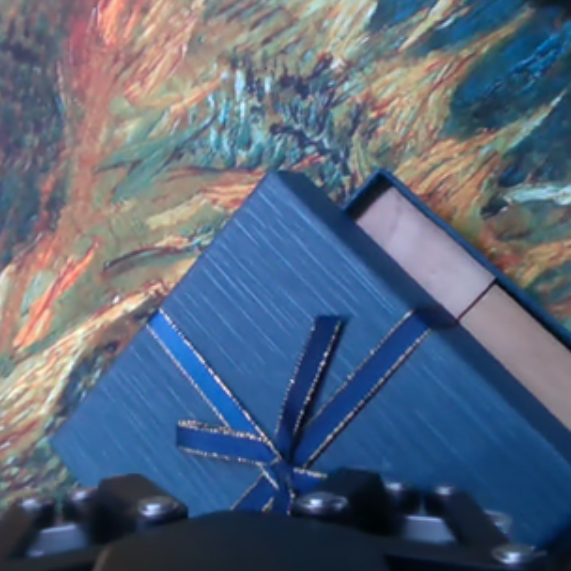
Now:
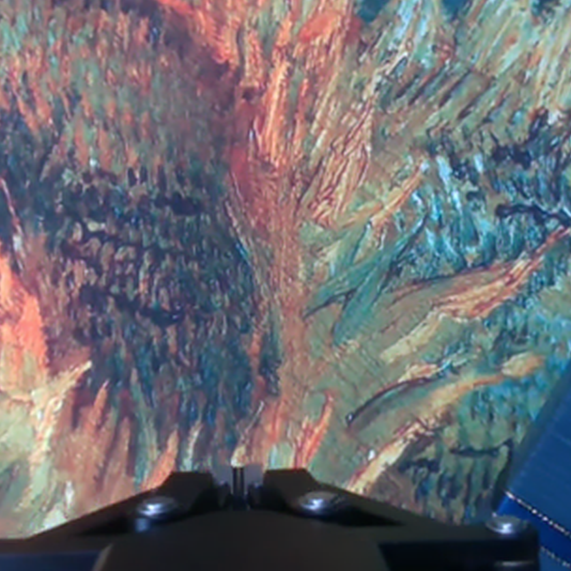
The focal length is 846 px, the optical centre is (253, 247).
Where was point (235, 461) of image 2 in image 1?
[4, 275]
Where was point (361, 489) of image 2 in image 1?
[99, 326]
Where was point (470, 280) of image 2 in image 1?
[234, 178]
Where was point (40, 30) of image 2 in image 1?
out of view
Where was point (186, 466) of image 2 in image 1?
out of view
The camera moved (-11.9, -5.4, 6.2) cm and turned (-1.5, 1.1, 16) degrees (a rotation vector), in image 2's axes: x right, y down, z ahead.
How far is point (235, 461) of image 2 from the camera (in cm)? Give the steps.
Match in image 1: (4, 275)
Lens distortion: small
Corrected for the turn = (4, 275) rotated by (1.5, -1.1, -16) degrees = (1, 323)
Disparity in x = 1 − 235 = -234 px
Pixels from centre = 1 − 253 = -252 px
Depth = (focal length × move right − pixels from centre × move ahead) / disparity = (846 × (-11.9) − (-252) × 6.2) / (-234) = (-10067.4 − (-1562.4)) / (-234) = -8505 / (-234) = 36.3 cm
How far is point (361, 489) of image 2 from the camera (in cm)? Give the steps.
Match in image 1: (99, 326)
Lens distortion: small
Corrected for the turn = (99, 326) rotated by (1.5, -1.1, -16) degrees = (108, 346)
Disparity in x = 108 − 361 = -253 px
Pixels from centre = 108 − 253 = -145 px
Depth = (focal length × move right − pixels from centre × move ahead) / disparity = (846 × (-11.9) − (-145) × 6.2) / (-253) = (-10067.4 − (-899)) / (-253) = -9168.4 / (-253) = 36.2 cm
